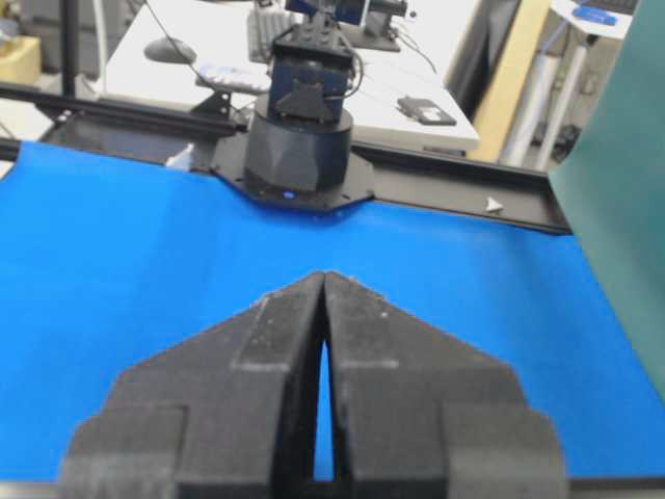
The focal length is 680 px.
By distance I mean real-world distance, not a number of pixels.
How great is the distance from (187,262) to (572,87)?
184.1 centimetres

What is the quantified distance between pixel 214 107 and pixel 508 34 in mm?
1578

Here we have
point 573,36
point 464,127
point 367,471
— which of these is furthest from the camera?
point 573,36

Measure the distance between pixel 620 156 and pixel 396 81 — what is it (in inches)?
24.76

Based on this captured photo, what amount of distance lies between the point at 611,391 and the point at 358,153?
1.532 feet

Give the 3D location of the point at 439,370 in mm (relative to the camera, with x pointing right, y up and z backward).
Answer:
(15, -15, -89)

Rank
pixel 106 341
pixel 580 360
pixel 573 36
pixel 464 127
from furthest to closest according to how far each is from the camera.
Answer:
pixel 573 36, pixel 464 127, pixel 580 360, pixel 106 341

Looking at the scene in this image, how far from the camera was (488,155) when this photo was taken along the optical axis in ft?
7.912

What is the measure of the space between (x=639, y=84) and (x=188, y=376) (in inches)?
32.04

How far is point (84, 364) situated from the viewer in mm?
518

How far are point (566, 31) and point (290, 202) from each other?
1.920 meters

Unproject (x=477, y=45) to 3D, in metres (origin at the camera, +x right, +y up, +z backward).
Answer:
(0.502, 0.714, -2.264)

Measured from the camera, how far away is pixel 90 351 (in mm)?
531

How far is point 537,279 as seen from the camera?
734mm

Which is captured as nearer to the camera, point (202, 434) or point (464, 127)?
point (202, 434)

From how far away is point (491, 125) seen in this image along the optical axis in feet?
7.699

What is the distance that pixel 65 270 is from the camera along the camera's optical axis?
1.992 ft

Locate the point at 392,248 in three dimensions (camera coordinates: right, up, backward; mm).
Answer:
(70, 10, -737)

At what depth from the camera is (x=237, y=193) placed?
0.778 metres

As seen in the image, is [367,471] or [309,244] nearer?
[367,471]

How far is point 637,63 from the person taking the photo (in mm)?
791

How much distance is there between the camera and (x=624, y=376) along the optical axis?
62.4 cm

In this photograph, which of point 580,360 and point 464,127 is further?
point 464,127
